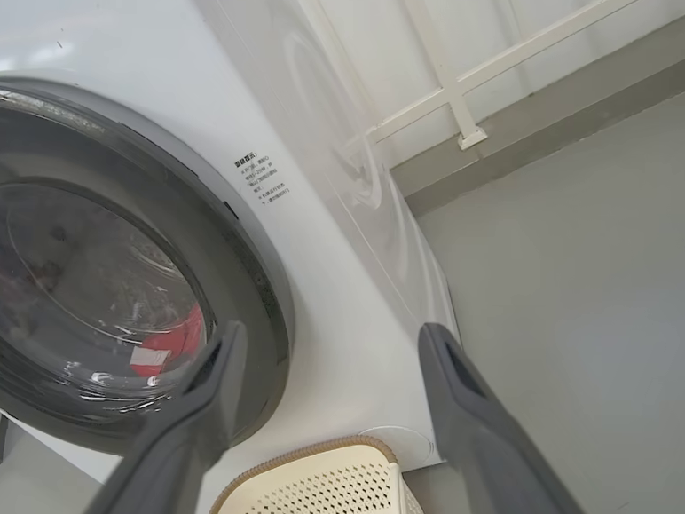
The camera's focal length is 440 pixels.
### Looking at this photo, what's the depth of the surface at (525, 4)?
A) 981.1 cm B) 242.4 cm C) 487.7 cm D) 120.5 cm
D)

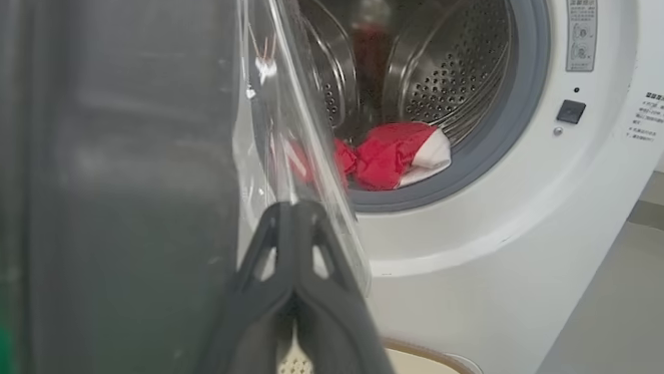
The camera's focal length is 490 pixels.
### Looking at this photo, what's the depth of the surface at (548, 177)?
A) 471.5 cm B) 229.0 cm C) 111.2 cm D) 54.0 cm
D)

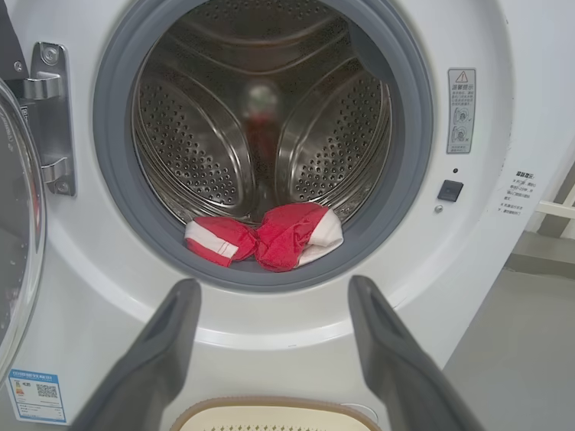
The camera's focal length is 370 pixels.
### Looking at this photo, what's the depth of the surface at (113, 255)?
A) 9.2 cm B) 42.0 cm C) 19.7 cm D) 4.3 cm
B)

